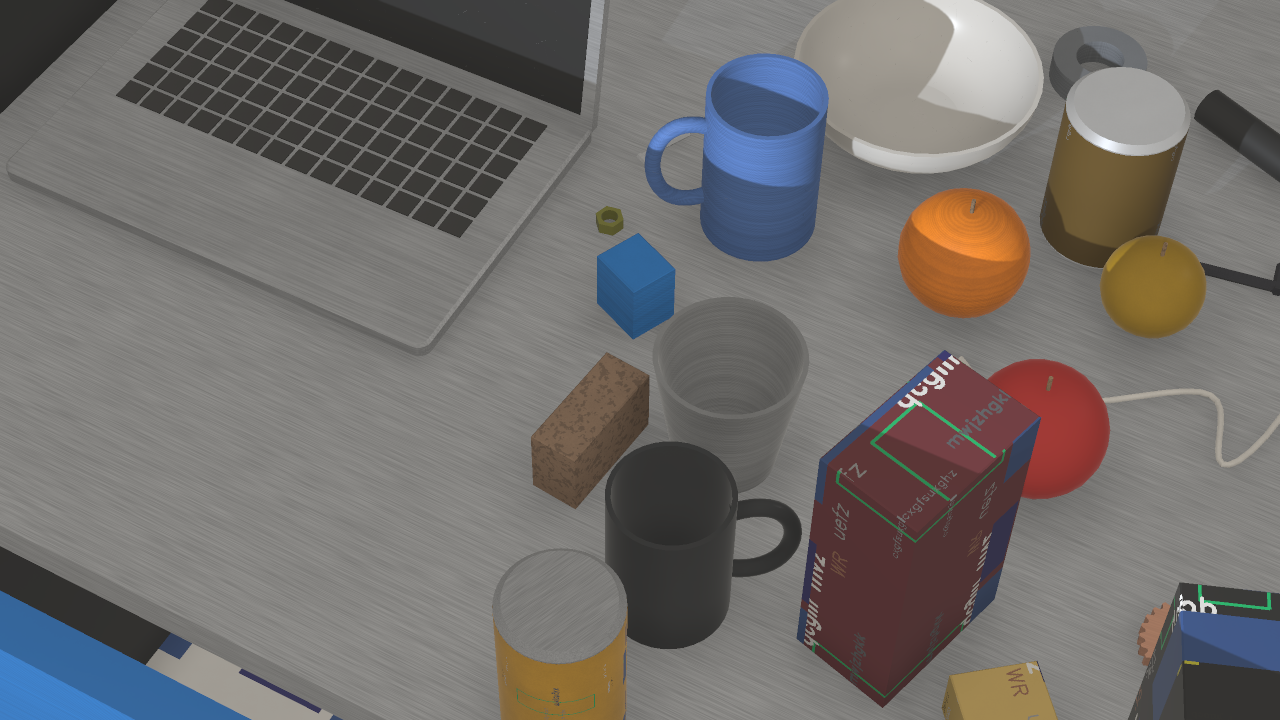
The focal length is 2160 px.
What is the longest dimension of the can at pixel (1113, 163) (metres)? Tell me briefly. Roughly 0.13 m.
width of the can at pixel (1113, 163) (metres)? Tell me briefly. About 0.07 m, judging by the image.
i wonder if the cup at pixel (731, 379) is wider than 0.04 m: Yes
